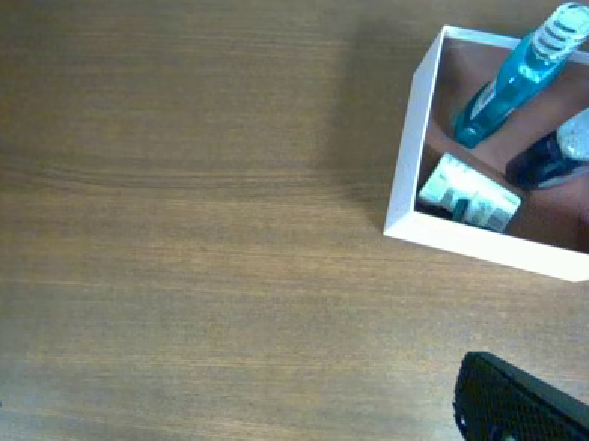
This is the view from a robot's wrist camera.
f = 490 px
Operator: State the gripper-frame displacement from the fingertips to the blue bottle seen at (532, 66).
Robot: 246 mm to the right, 2 mm up and 338 mm forward
